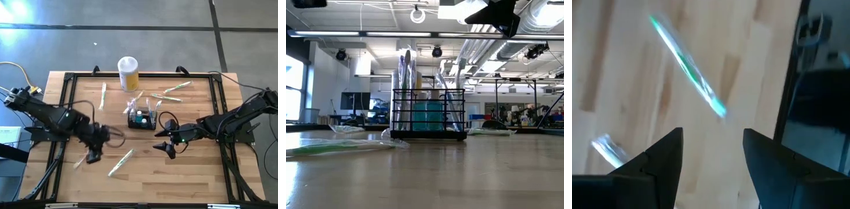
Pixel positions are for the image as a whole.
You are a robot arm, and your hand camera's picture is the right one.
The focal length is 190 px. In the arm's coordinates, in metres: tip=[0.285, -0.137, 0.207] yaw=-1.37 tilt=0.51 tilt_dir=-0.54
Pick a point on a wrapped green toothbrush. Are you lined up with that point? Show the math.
Wrapped green toothbrush: at (689, 65)
Spot straight below the gripper: (657, 120)
Error right in the picture ~ 0.046 m
Error up in the picture ~ 0.087 m
Picture right, in the arm's axes = (cos(yaw), sin(yaw)) = (cos(-1.37), sin(-1.37)) = (0.199, -0.980)
Picture up, in the arm's axes = (-sin(yaw), cos(yaw)) = (0.980, 0.199)
Move = error right * picture right + error up * picture up = 0.046 * (0.199, -0.980) + 0.087 * (0.980, 0.199) = (0.094, -0.028) m
New position = tip + move = (0.285, -0.137) + (0.094, -0.028) = (0.379, -0.165) m
Length of the move = sqrt(0.094**2 + (-0.028)**2) = 0.098 m
Lined up (within 0.02 m)? 0.098 >= 0.02, so no
